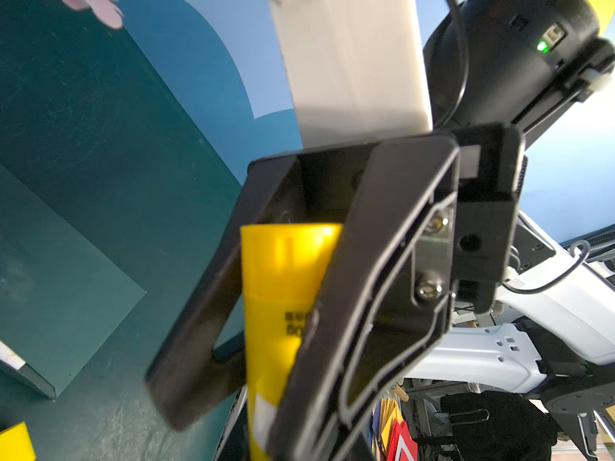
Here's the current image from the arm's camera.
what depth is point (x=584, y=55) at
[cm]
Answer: Estimated at 12.9 cm.
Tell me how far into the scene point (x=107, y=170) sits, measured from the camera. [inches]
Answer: Its depth is about 11.2 in.
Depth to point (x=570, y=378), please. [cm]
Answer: 28.9 cm from the camera.
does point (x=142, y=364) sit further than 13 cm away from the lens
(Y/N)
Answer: Y
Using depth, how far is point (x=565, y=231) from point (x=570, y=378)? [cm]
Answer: Around 36.6 cm, point to point.
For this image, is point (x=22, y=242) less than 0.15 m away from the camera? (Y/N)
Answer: N
